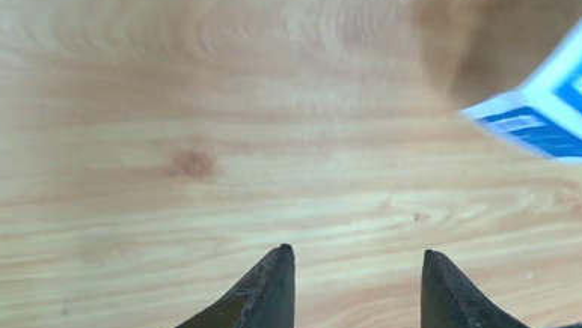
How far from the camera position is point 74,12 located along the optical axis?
0.705ft

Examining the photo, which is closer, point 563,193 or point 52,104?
point 52,104

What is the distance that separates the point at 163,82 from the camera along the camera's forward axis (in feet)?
0.76

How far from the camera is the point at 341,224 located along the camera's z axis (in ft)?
0.90

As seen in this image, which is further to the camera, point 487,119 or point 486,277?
point 486,277

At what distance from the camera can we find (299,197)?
0.26m

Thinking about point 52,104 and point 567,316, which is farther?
point 567,316

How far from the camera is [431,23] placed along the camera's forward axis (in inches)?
9.68

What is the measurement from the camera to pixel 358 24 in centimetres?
23.9

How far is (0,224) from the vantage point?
0.24 m

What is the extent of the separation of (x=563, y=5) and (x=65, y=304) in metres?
0.23

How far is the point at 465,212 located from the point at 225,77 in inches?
4.93

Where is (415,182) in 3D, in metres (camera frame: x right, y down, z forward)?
(0.053, 0.008, 0.274)

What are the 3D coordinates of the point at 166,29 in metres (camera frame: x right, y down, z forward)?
(-0.040, -0.045, 0.224)

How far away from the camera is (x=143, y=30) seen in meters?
0.22

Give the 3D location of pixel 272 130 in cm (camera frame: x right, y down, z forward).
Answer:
(-0.6, -1.3, 24.8)

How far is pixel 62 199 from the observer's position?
9.39 inches

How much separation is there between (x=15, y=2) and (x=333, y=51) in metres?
0.10

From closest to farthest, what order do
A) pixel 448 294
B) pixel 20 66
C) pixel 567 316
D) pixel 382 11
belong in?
1. pixel 448 294
2. pixel 20 66
3. pixel 382 11
4. pixel 567 316

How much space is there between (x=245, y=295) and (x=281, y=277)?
0.01 metres

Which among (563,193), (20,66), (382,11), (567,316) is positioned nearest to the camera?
(20,66)

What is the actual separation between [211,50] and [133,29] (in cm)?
2.6

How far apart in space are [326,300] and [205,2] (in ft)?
0.45
